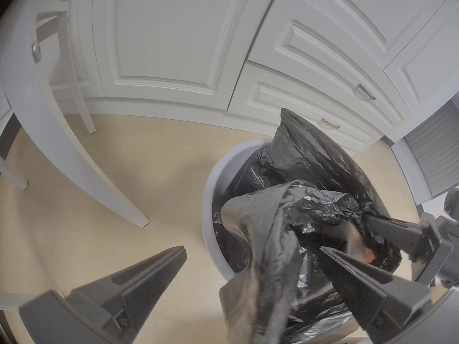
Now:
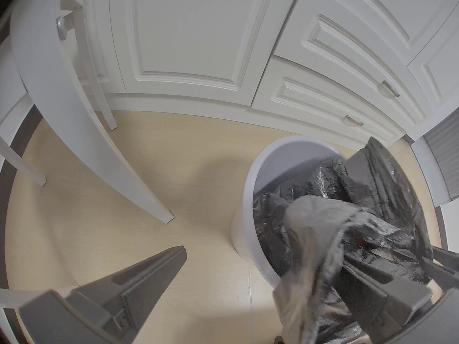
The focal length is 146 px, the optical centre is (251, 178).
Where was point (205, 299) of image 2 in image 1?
[183, 303]
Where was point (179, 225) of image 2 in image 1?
[155, 229]
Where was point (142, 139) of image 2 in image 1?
[119, 143]
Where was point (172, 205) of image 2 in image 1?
[148, 209]
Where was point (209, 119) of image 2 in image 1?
[187, 123]
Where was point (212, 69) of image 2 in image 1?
[188, 74]
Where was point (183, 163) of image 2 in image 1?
[159, 167]
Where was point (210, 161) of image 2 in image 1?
[186, 165]
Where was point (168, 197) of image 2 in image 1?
[144, 201]
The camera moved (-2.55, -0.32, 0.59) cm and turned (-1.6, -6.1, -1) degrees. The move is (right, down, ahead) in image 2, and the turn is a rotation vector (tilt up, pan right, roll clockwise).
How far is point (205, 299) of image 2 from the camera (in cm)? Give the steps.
Same point in image 1: (183, 303)
Lens distortion: too large to triangulate
Estimated depth ≈ 26.0 cm
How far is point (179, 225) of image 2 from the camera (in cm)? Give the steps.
Same point in image 1: (155, 229)
Lens distortion: too large to triangulate
Estimated depth ≈ 31.9 cm
